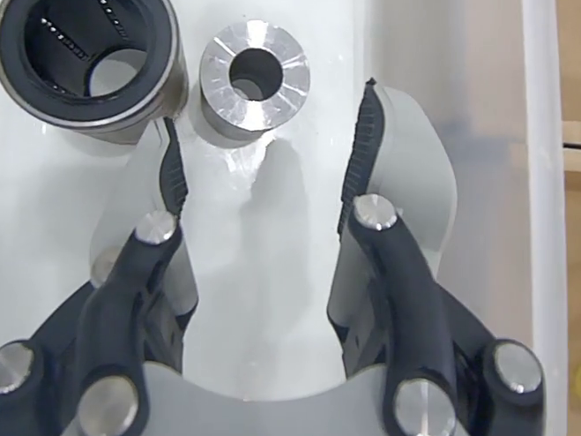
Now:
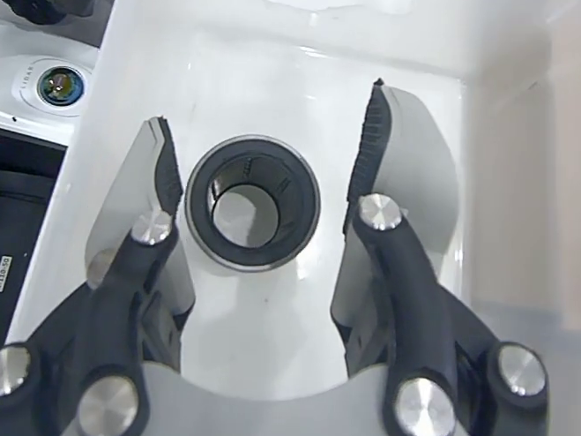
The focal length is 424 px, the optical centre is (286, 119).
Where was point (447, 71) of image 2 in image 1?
out of view
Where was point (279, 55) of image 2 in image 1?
out of view
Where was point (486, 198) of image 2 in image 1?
[396, 14]
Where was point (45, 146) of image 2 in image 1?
out of view
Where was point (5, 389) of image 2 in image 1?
on the gripper
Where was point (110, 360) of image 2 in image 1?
on the gripper
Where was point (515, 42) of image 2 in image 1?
out of view
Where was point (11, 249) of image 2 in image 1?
out of view
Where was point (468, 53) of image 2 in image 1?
out of view
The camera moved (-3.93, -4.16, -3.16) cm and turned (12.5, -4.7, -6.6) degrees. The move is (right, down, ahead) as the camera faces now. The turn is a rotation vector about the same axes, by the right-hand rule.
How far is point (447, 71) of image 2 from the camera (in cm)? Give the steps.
Same point in image 1: out of view, so can't triangulate
Depth ≈ 26.1 cm
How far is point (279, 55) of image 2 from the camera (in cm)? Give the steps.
Same point in image 1: out of view, so can't triangulate
Depth ≈ 25.7 cm
